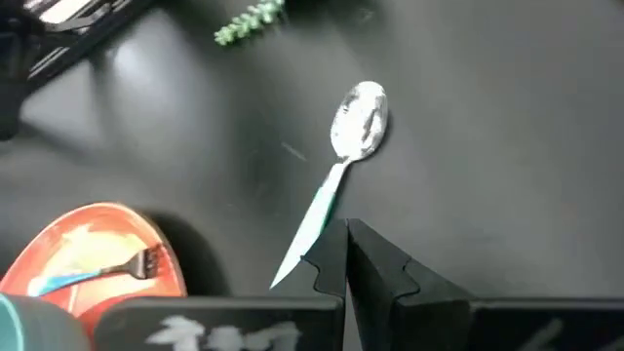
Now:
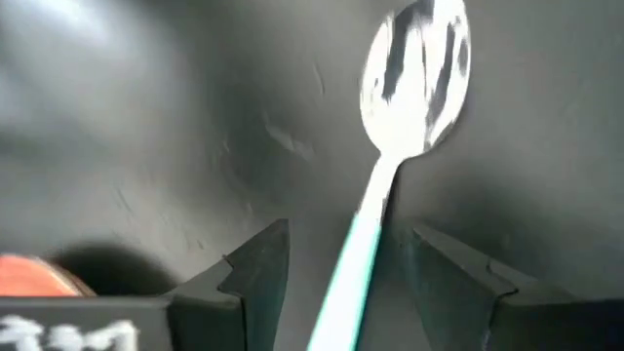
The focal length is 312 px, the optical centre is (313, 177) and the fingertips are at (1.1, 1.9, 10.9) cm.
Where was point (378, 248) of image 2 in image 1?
[330, 209]
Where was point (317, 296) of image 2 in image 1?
[291, 234]
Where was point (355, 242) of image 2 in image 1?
[317, 202]
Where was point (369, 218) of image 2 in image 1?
[328, 192]
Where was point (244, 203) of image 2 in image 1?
[257, 184]
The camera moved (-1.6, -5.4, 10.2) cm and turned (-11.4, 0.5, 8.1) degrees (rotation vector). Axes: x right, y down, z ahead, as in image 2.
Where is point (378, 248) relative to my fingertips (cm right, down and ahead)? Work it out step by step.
Match in image 1: (330, 209)
Lens distortion: small
Without the rotation = (330, 209) rotated by (11.4, -0.5, -8.1) degrees = (327, 144)
Disparity in y = 144 - 248 = -104 px
Pixels from centre = 144 - 177 = -33 px
Depth = (focal length * move down - pixels from centre * move ahead) / disparity = (312 * (-5.4) - (-33) * 10.2) / (-104) = (-1684.8 - (-336.6)) / (-104) = -1348.2 / (-104) = 13.0 cm
Right of the camera = (x - centre x) * depth / focal length = (378 - 313) * 13.0 / 312 = 2.7 cm
Down from the camera = (y - centre y) * depth / focal length = (248 - 177) * 13.0 / 312 = 3.0 cm
From the fingertips = (right, down, depth) - fingertips = (2.7, 3.0, 13.0) - (1.1, 1.9, 10.9) = (1.6, 1.1, 2.1) cm
Between the fingers? maybe
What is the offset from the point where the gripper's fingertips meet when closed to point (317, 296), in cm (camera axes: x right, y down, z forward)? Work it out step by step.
Match in image 1: (291, 234)
Lens distortion: small
Without the rotation = (291, 234) rotated by (11.4, -0.5, -8.1) degrees = (292, 174)
Disparity in y = 174 - 296 = -122 px
Pixels from centre = 174 - 177 = -3 px
Depth = (focal length * move down - pixels from centre * move ahead) / disparity = (312 * (-5.4) - (-3) * 10.2) / (-122) = (-1684.8 - (-30.6)) / (-122) = -1654.2 / (-122) = 13.6 cm
Right of the camera = (x - centre x) * depth / focal length = (317 - 313) * 13.6 / 312 = 0.2 cm
Down from the camera = (y - centre y) * depth / focal length = (296 - 177) * 13.6 / 312 = 5.2 cm
From the fingertips = (right, down, depth) - fingertips = (0.2, 5.2, 13.6) - (1.1, 1.9, 10.9) = (-0.9, 3.3, 2.7) cm
Between the fingers? no
